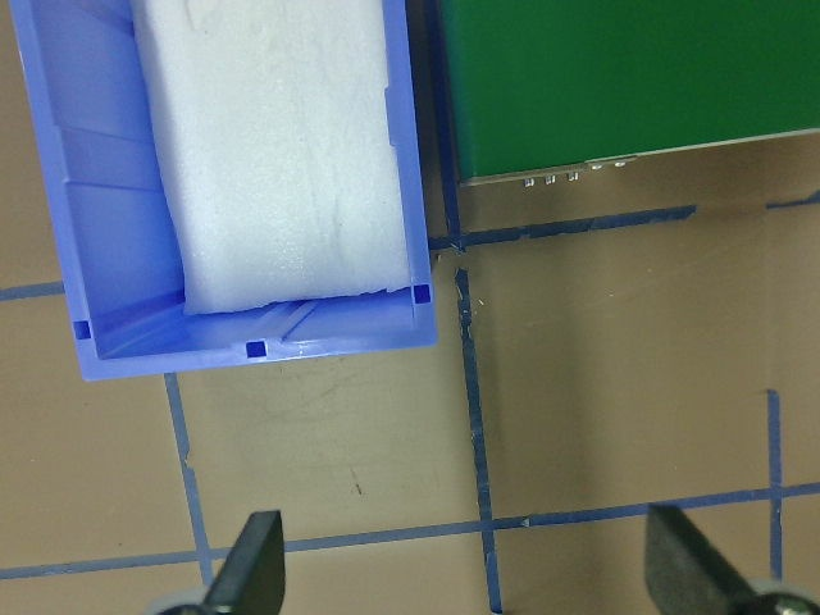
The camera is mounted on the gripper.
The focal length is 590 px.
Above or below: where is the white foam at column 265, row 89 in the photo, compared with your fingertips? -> Above
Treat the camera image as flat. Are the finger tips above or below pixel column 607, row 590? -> Above
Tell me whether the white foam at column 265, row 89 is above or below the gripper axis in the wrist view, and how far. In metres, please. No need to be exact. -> Up by 0.18 m
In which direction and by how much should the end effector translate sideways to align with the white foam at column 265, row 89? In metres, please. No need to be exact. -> Left by 0.11 m
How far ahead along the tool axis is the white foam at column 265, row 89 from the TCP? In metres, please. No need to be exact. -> 0.25 m
